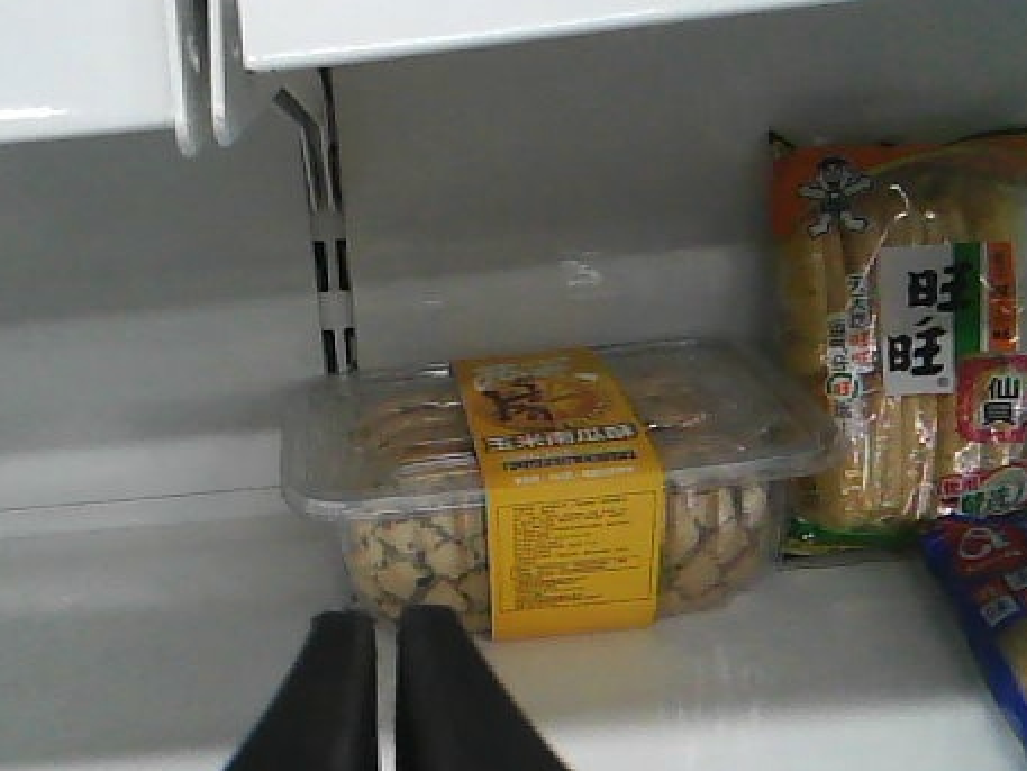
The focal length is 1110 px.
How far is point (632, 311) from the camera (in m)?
0.585
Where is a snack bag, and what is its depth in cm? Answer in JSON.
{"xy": [900, 252], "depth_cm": 51.8}
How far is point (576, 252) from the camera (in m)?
0.574
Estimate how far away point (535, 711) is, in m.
0.445
